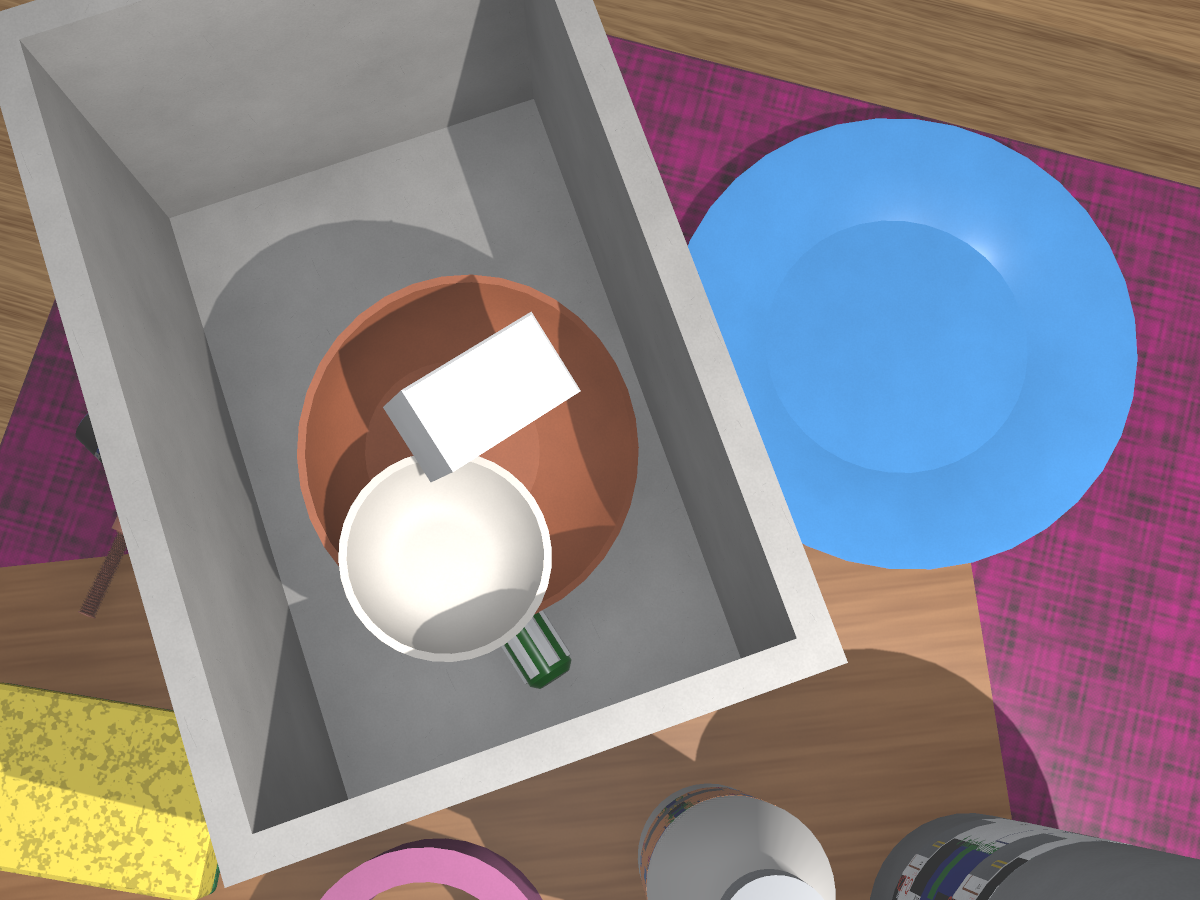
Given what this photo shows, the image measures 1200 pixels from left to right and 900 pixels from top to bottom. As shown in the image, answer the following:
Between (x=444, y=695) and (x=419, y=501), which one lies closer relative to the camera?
(x=419, y=501)

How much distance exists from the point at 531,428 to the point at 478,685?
112mm

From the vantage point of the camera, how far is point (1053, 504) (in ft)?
1.950

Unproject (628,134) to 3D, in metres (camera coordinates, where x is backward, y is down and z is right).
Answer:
(-0.464, -0.105, 0.009)

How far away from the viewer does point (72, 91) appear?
51.1 cm

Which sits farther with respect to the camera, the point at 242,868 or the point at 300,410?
the point at 300,410

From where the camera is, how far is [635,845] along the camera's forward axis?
22.92 inches

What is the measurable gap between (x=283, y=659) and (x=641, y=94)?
305mm

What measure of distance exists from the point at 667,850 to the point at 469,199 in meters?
0.320

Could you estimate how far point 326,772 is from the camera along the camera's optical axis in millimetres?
558

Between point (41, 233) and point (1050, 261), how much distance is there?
1.373 ft

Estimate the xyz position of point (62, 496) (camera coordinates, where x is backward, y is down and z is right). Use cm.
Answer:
(-61.2, 2.0, -23.7)

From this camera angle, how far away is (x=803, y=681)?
1.954 ft

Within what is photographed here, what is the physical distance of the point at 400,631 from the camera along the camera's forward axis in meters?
0.524

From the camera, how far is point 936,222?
2.072ft

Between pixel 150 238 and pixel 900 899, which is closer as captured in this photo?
pixel 900 899

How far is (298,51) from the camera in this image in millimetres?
538
